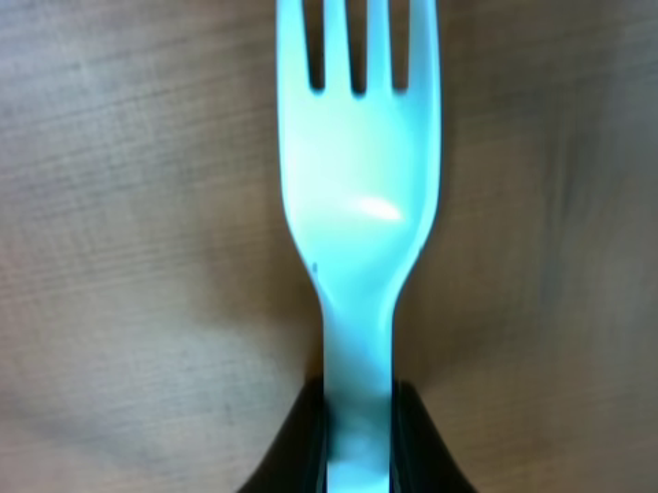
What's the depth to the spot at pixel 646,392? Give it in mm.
102 mm, roughly.
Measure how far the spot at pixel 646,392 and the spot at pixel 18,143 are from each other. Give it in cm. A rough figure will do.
roughly 14 cm
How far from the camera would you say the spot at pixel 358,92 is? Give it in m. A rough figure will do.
Close to 0.07 m.
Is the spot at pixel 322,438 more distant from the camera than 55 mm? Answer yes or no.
Yes.
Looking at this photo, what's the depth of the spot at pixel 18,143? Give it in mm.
That's 74 mm.
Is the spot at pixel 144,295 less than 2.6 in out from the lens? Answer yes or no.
No.
